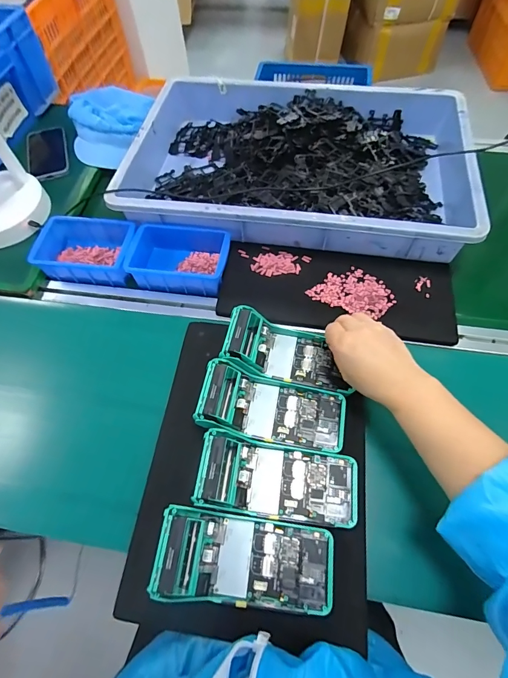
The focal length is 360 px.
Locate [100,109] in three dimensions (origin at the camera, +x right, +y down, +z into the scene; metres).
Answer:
(-0.304, -0.454, 0.703)

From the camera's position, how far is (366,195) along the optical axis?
558 mm

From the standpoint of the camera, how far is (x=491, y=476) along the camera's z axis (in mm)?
298

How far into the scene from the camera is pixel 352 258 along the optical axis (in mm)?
566

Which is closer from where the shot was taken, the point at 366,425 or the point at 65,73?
the point at 366,425

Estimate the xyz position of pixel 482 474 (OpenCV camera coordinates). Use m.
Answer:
(0.196, 0.116, 0.305)

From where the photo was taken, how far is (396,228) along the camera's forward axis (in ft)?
1.61

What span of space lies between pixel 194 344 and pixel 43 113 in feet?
2.16

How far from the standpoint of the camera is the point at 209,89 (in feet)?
2.28

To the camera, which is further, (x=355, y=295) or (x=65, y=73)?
(x=65, y=73)

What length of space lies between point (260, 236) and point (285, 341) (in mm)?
193

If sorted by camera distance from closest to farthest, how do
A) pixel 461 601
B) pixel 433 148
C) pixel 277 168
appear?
pixel 461 601 < pixel 277 168 < pixel 433 148

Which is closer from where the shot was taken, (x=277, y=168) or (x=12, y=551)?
(x=277, y=168)

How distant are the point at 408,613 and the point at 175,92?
36.84 inches

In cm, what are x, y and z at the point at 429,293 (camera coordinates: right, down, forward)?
(25.7, -6.7, 52.3)

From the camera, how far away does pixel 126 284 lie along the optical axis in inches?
22.23

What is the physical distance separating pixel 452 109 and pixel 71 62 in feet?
3.52

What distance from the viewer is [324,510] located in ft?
1.25

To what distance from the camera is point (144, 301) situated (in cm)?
54.9

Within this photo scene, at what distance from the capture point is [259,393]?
1.480 ft

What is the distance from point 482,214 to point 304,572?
494mm

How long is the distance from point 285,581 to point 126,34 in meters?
1.66

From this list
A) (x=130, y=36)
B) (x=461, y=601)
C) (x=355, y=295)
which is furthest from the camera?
(x=130, y=36)
